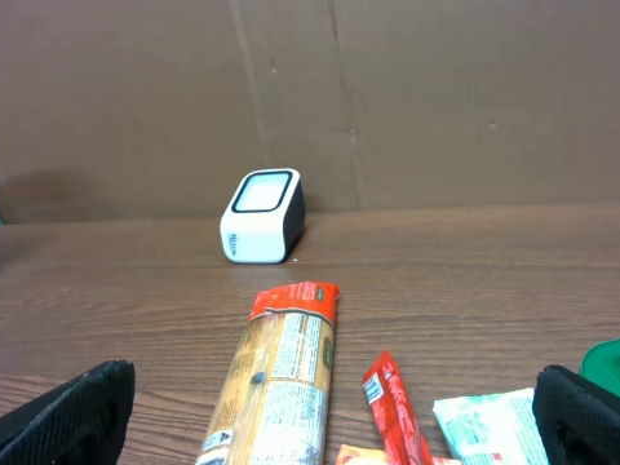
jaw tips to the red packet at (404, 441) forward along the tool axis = 10 centimetres.
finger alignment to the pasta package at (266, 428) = Left by 5 centimetres / down by 16 centimetres.
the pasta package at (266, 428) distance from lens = 27 centimetres.
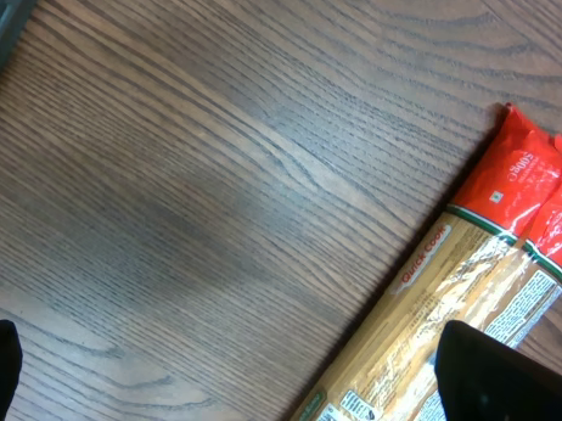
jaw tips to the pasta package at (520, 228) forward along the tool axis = 12 centimetres.
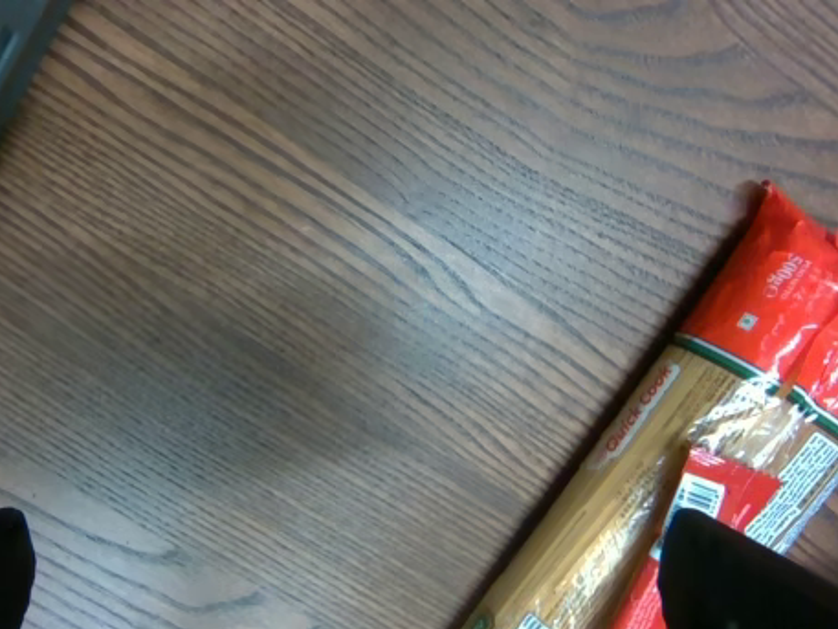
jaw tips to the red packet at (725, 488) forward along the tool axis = 9 centimetres.
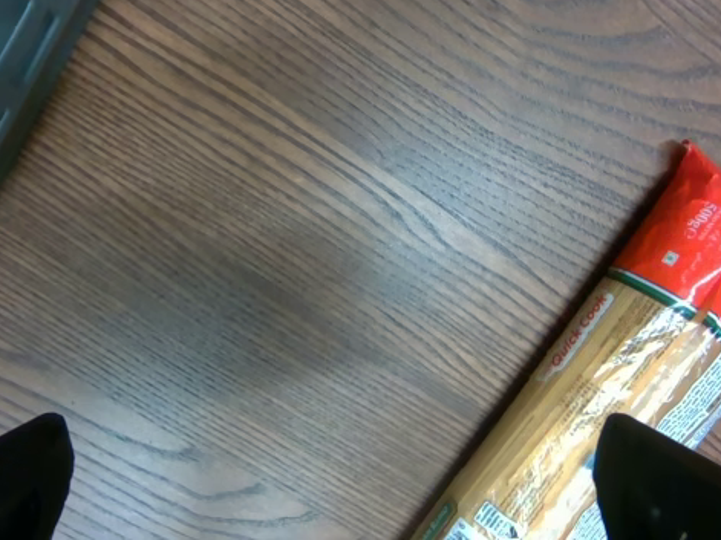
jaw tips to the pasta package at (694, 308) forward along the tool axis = 12 centimetres.
